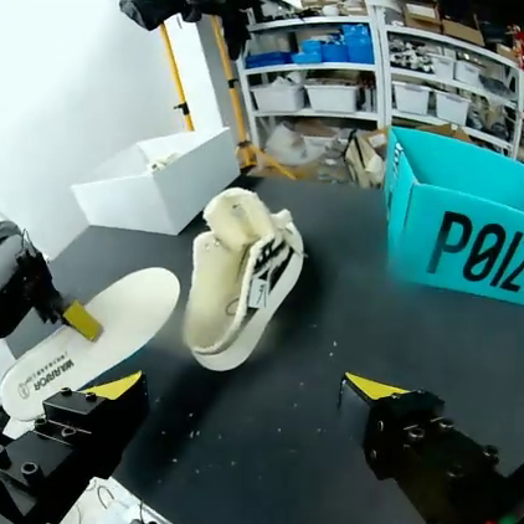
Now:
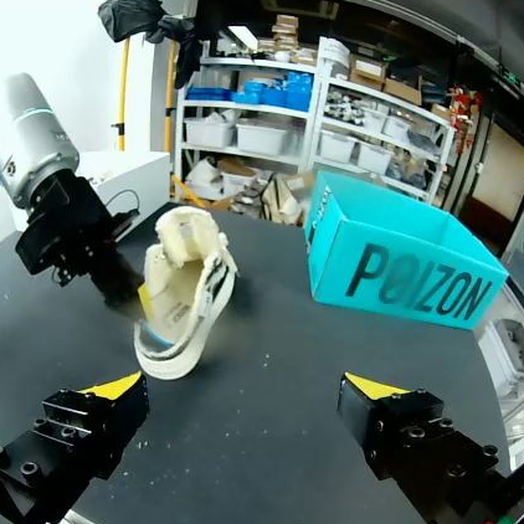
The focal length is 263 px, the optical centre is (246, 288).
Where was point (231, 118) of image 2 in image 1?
[298, 80]
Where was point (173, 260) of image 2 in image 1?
[229, 245]
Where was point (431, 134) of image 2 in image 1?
[503, 78]
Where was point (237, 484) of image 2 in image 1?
[279, 482]
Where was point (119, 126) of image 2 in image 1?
[182, 106]
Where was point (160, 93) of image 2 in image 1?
[218, 67]
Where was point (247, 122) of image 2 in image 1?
[316, 82]
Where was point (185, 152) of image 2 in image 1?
[260, 119]
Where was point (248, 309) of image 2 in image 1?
[318, 293]
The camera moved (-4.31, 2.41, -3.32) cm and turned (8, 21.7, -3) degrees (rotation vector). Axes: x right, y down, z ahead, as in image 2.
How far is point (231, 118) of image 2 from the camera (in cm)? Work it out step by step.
Match in image 1: (298, 80)
Lens distortion: too large to triangulate
Estimated depth ≈ 196.0 cm
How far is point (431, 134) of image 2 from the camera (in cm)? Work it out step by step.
Match in image 1: (503, 78)
Lens distortion: too large to triangulate
Estimated depth ≈ 171.4 cm
